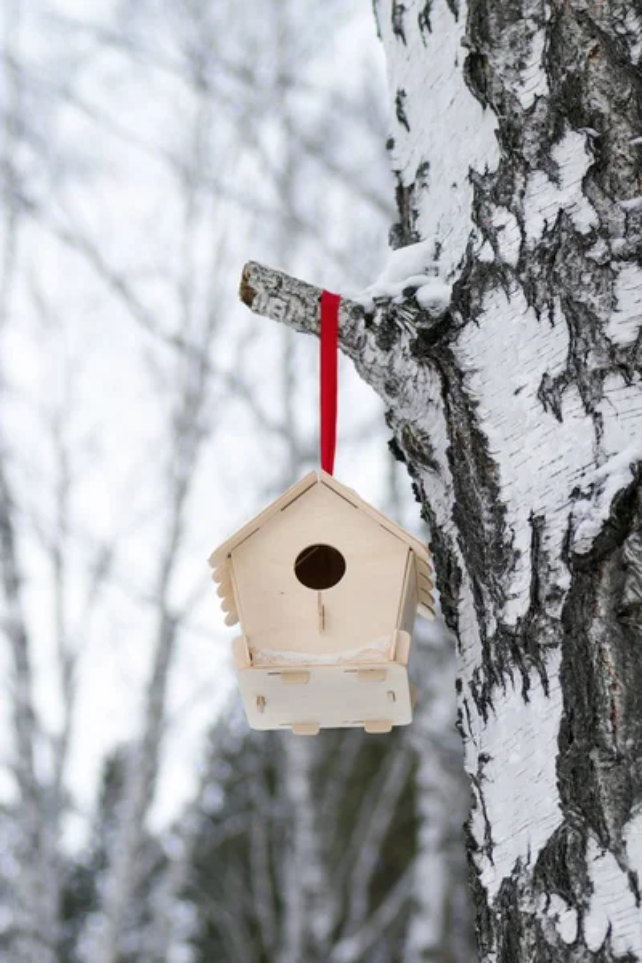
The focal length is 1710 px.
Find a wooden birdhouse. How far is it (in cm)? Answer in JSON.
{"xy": [323, 610], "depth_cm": 125.6}
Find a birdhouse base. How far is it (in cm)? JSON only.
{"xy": [326, 697], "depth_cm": 129.2}
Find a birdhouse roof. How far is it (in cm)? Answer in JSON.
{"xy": [297, 493], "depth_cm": 129.2}
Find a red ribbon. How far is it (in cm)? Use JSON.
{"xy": [328, 379], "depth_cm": 126.4}
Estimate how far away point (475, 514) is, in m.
1.15
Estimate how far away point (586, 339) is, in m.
1.11
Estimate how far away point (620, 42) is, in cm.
116.1
